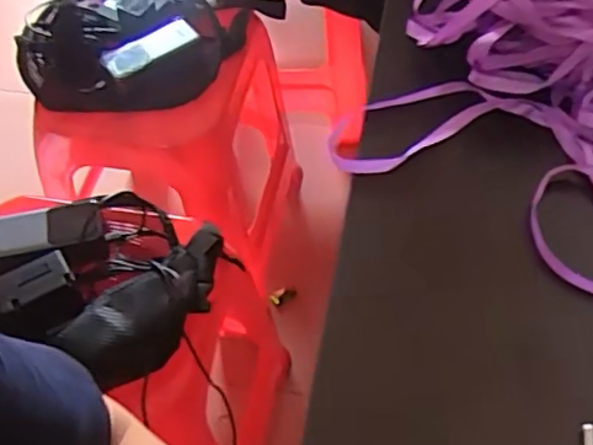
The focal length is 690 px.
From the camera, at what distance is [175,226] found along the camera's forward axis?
0.830m

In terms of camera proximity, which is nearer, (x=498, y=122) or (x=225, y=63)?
(x=498, y=122)

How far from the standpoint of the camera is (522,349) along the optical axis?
432 mm

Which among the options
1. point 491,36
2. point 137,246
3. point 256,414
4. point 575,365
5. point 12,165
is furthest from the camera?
point 12,165

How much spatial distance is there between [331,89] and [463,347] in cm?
105.4

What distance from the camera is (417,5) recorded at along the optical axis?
56.9 cm

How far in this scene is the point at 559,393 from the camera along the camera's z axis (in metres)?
0.413

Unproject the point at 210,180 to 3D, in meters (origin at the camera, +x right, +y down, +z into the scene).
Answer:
(-0.119, -0.059, 0.957)

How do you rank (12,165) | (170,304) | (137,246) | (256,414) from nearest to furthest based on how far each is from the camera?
(170,304)
(137,246)
(256,414)
(12,165)

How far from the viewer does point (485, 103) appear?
509 millimetres

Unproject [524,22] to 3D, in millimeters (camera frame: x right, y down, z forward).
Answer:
(162, -142, 488)

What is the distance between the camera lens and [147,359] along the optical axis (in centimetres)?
69.6

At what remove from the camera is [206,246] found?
2.534 feet

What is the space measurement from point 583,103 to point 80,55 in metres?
0.691

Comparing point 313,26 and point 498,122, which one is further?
point 313,26

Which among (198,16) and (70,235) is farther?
(198,16)

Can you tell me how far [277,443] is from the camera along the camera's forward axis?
1193 millimetres

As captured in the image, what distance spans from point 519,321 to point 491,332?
1.9cm

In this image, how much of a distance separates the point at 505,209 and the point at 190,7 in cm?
70.4

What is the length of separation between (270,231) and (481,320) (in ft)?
3.128

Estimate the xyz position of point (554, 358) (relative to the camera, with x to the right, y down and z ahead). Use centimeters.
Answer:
(15.7, 8.3, 42.3)

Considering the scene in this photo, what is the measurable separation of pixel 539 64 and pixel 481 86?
46mm

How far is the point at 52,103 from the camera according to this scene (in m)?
0.954
